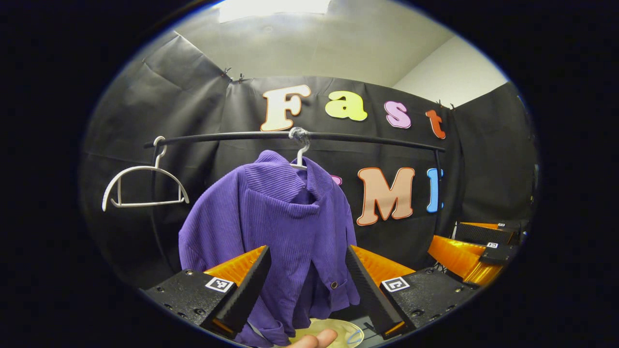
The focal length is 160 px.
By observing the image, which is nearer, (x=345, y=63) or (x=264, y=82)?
(x=264, y=82)

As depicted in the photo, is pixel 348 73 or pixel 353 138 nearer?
pixel 353 138

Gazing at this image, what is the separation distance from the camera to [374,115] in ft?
2.375

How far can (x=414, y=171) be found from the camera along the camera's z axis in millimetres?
675

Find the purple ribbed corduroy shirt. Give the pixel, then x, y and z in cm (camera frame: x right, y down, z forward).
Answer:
(286,226), at (-3.3, 8.5, 21.3)

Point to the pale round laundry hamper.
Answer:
(346,333)

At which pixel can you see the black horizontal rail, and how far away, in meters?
(368, 140), 0.336 meters

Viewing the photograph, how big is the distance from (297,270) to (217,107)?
862mm

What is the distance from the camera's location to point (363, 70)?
138.7 centimetres

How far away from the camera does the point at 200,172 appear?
556mm

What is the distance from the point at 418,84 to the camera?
1.149 metres

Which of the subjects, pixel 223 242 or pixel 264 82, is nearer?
pixel 223 242

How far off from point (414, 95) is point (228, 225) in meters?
1.289

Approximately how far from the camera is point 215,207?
0.544 feet

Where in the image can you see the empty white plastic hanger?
(140, 186)

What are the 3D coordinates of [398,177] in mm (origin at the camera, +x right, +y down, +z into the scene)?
(434, 8, 658)

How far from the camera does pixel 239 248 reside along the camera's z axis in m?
0.163

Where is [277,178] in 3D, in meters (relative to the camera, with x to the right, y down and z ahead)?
(-0.046, 0.003, 0.226)

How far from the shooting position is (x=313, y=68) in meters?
1.408

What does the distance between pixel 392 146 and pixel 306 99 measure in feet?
1.725

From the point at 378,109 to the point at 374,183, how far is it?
485 mm
